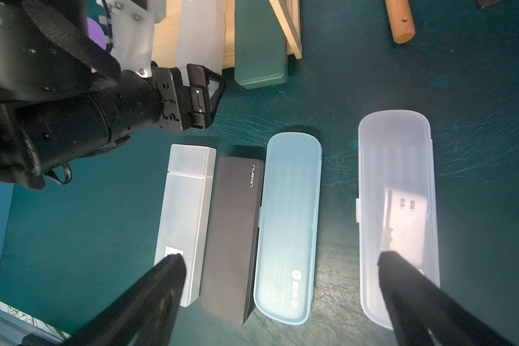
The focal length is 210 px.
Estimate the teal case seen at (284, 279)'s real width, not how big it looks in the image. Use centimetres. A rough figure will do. 8 cm wide.
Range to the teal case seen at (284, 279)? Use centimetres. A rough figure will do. I'd say 26 cm.
